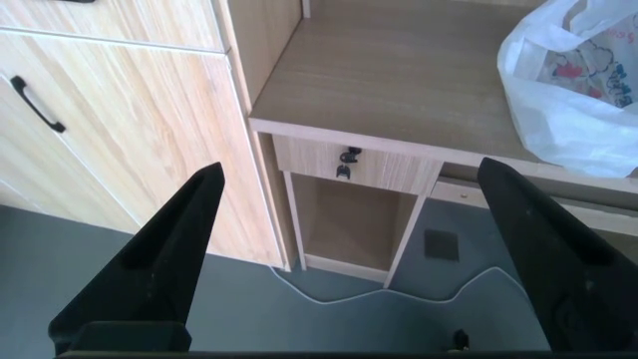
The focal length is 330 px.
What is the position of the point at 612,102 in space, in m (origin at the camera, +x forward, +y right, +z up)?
(0.526, 0.491, 0.142)

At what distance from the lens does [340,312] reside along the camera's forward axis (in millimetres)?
1043

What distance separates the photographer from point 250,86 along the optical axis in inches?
20.66

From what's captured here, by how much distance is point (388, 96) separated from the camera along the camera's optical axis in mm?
563

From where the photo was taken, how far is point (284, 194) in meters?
0.81

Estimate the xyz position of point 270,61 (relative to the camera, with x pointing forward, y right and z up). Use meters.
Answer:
(0.587, -0.085, 0.231)

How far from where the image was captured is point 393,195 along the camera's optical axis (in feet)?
3.73

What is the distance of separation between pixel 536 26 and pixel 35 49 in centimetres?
80.9

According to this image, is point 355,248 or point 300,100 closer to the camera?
point 300,100

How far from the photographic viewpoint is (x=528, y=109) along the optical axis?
1.512ft

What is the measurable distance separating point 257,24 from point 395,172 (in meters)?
0.34

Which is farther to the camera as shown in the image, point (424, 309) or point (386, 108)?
point (424, 309)

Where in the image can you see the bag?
[573,90]

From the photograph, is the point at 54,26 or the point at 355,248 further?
the point at 355,248

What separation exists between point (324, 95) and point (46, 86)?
508mm

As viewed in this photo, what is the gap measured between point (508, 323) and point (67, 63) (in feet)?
4.26

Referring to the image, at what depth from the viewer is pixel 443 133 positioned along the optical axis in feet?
1.67

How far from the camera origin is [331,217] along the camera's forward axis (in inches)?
43.04
